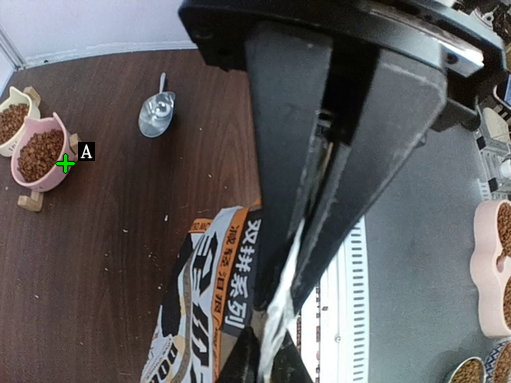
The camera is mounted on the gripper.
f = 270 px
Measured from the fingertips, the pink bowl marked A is 43.2 centimetres away.
